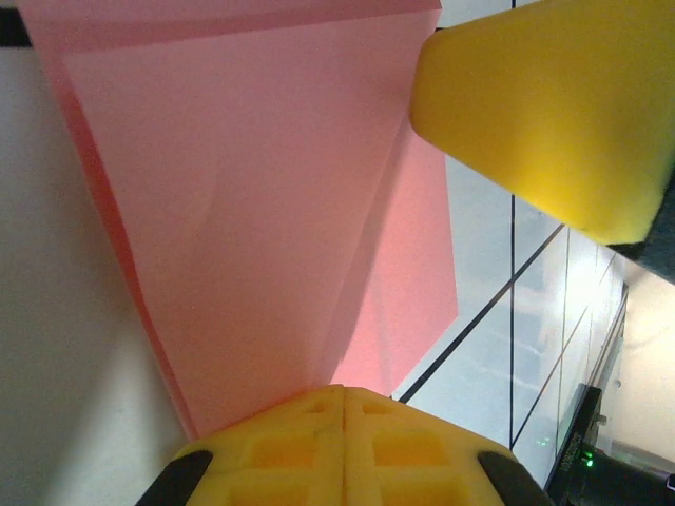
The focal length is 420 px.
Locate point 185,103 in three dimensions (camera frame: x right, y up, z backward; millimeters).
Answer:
(-23, 23, -63)

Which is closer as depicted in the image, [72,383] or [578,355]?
[72,383]

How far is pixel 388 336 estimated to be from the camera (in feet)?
0.380

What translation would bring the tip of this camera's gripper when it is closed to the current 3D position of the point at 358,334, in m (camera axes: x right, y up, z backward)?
(0.004, 0.014, -0.011)

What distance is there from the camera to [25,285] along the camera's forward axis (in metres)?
0.051

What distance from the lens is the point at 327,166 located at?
8.8cm

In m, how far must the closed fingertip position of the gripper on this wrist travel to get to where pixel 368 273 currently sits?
0.032

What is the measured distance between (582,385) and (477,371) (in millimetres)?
277

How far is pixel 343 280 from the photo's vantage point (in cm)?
9.8

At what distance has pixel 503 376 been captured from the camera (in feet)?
0.653

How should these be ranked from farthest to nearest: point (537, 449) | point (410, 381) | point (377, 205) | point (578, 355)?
point (578, 355)
point (537, 449)
point (410, 381)
point (377, 205)

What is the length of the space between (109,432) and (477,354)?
0.142m

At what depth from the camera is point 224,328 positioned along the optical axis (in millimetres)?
74

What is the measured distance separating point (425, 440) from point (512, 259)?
134mm

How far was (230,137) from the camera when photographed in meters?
0.070

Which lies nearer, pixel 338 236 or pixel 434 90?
pixel 434 90

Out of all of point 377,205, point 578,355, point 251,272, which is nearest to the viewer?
point 251,272

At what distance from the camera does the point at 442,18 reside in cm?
11.6

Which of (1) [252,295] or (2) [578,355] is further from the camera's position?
(2) [578,355]

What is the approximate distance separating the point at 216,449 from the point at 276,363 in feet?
0.074

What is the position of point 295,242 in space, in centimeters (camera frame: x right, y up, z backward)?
(-0.8, 0.3, -8.4)

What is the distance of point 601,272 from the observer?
0.378 metres

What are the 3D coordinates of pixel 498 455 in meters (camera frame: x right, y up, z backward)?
(0.025, -0.031, -0.063)

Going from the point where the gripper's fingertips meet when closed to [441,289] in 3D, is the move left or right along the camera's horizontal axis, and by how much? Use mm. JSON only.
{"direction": "right", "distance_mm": 33}

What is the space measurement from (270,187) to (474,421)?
0.480 feet

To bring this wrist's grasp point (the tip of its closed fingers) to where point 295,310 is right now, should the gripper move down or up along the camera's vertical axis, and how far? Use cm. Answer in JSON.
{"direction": "up", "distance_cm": 2.3}
